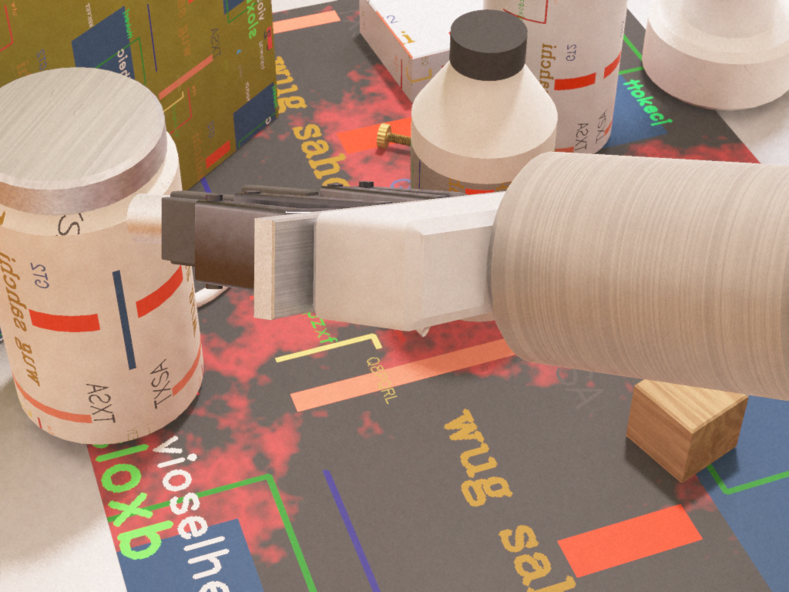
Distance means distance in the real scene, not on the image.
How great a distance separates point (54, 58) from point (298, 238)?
11.34 inches

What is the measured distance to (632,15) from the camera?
816mm

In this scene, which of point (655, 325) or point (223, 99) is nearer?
point (655, 325)

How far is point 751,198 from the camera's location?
1.032 feet

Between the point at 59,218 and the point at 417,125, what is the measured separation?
156 mm

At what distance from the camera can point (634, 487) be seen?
0.578 m

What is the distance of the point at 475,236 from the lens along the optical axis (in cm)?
34.1

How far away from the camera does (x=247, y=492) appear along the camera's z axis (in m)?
0.575

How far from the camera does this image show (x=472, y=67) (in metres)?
0.571

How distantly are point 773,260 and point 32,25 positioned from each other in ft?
1.170

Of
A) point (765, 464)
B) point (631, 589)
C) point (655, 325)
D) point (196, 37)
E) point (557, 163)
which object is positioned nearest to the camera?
point (655, 325)

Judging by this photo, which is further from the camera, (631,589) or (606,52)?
(606,52)

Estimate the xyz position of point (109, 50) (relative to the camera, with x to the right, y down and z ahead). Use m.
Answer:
(-0.118, -0.102, 0.616)

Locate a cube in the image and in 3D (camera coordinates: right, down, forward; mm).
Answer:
(684, 425), at (109, 49, 560)

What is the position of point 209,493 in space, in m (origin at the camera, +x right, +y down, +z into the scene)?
(-0.072, 0.076, 0.575)

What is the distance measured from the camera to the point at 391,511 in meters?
0.569

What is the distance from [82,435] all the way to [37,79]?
0.140 meters

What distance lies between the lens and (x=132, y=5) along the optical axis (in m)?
0.617
